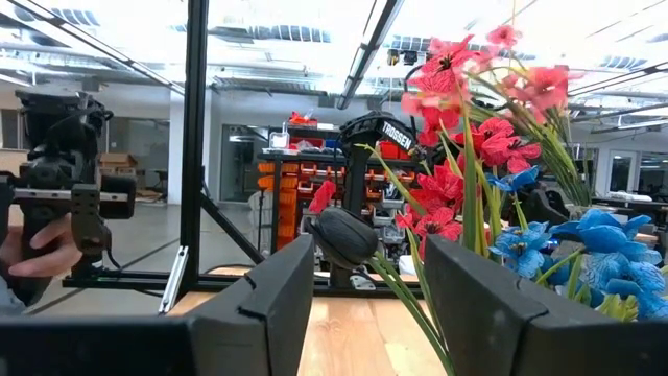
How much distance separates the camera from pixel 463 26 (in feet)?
11.875

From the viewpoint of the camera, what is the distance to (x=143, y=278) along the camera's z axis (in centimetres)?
78.9

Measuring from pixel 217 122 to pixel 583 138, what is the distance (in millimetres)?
5385

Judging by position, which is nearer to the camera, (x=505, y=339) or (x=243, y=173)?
(x=505, y=339)

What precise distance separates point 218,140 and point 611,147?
5.734m

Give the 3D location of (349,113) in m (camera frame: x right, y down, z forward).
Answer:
(0.215, -1.169, 5.210)

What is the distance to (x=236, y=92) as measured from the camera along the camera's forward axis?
16.946ft

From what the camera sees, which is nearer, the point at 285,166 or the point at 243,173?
the point at 285,166

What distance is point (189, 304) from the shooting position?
718 millimetres

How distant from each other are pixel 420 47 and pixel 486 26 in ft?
2.311

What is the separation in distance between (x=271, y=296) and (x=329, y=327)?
2.093 feet

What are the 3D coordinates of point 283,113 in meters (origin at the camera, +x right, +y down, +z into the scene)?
(-0.795, -1.168, 5.201)

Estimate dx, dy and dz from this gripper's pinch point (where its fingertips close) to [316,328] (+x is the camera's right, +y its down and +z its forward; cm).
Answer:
(-4.6, 24.8, 53.7)

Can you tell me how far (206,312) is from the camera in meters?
0.060

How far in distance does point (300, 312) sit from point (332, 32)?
12.886 feet

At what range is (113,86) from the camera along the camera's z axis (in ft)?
17.056

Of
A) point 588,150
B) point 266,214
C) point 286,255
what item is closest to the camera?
point 286,255

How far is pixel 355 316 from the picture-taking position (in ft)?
2.311

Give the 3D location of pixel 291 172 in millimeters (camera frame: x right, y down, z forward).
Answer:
(-332, -126, 2592)

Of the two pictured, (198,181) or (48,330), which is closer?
(48,330)

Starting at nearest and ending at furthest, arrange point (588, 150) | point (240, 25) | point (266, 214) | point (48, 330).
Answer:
1. point (48, 330)
2. point (266, 214)
3. point (240, 25)
4. point (588, 150)

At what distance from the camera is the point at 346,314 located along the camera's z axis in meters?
0.714

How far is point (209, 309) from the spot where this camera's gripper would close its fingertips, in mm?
59

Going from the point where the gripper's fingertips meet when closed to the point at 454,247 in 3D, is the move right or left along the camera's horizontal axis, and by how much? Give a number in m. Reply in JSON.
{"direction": "right", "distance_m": 0.022}

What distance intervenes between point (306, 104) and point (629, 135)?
4744mm

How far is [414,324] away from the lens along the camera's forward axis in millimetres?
687

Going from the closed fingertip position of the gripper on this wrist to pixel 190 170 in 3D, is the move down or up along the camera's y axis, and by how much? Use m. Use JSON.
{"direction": "up", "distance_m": 0.061}
